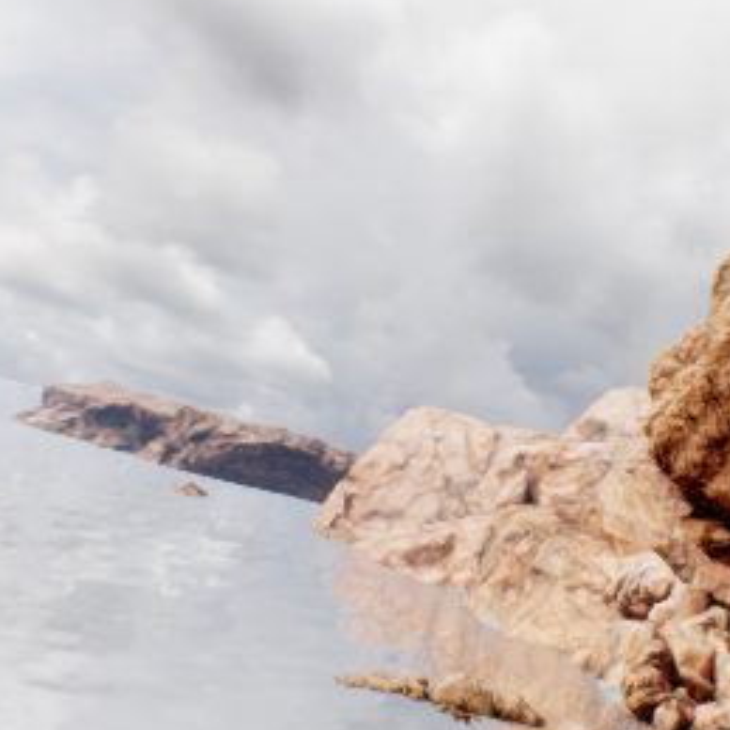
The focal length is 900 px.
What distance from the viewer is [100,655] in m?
64.2

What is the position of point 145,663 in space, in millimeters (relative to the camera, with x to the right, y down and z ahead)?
(-15451, 21577, 64586)

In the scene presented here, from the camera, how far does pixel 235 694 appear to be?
62.3 m

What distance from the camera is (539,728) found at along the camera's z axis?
70642mm

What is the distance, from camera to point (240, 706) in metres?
60.2

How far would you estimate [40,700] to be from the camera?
2102 inches

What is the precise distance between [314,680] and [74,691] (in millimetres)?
20177

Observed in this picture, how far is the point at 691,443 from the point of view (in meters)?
57.6

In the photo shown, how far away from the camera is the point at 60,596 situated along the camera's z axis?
77.8m

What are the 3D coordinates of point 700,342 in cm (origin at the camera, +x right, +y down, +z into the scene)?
(2381, -138, 6221)

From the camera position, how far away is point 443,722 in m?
66.5

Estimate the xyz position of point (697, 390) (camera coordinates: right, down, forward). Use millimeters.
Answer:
(22028, 1861, 57904)

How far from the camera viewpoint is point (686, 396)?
58516 mm
